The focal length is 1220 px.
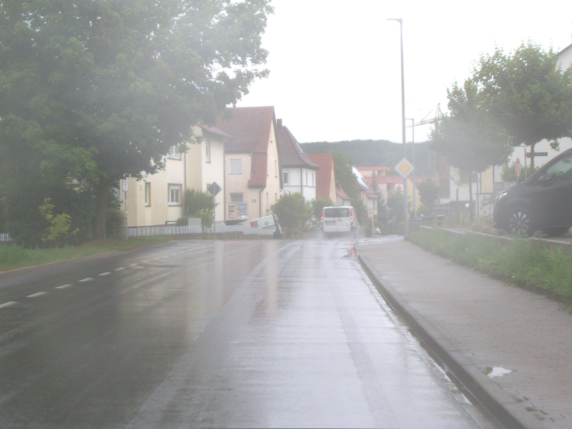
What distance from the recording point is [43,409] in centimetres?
889

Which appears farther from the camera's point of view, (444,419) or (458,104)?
(458,104)

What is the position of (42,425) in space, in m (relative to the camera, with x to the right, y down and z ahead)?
(-1.62, 1.39, 8.12)

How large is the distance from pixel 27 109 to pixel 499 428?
1288 inches

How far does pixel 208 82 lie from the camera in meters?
43.3

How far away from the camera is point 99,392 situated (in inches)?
383

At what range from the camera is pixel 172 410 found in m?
8.83

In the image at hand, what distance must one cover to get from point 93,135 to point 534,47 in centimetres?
2059

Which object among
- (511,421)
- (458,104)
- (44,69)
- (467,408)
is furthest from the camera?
(458,104)

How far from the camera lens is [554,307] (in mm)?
15512

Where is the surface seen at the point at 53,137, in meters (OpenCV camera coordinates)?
(-7.14, -2.34, 37.53)

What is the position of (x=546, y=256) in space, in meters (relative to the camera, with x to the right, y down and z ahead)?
(4.17, 0.67, 19.56)

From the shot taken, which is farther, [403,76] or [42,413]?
[403,76]

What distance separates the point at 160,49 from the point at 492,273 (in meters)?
21.4

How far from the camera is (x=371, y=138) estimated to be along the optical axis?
45.3 meters

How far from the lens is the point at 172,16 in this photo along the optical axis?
43110 mm

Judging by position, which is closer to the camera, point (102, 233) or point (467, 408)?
point (467, 408)

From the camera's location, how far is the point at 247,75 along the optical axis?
147 feet

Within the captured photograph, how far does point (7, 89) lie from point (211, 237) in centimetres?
1975

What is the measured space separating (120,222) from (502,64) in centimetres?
1806

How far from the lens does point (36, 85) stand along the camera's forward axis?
38.4 meters

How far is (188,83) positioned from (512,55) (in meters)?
13.4

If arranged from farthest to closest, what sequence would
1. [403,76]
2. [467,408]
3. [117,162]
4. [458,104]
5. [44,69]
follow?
[458,104], [403,76], [117,162], [44,69], [467,408]
